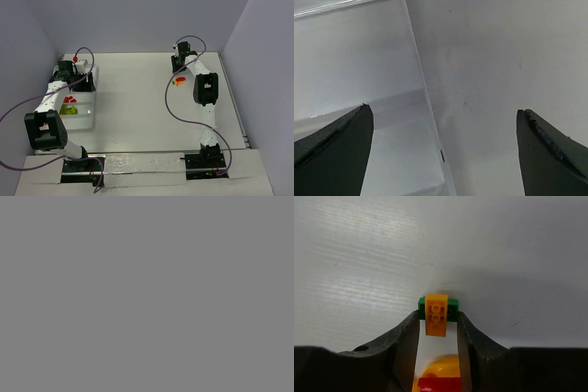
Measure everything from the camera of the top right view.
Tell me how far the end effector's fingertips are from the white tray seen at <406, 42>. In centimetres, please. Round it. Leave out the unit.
11

